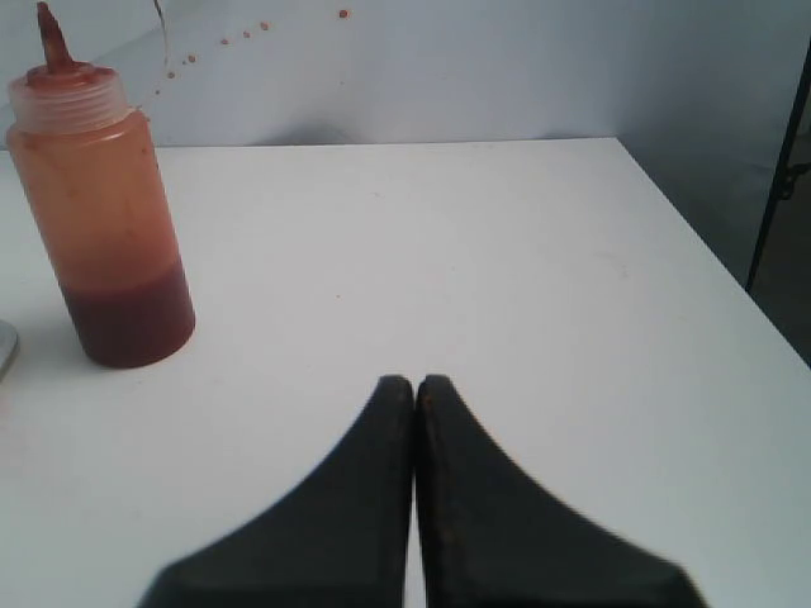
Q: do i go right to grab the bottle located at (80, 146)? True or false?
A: false
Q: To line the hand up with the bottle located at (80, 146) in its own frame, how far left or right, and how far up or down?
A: left: 17.3 cm, up: 2.2 cm
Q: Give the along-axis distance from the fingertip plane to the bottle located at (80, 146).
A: about 24.5 cm
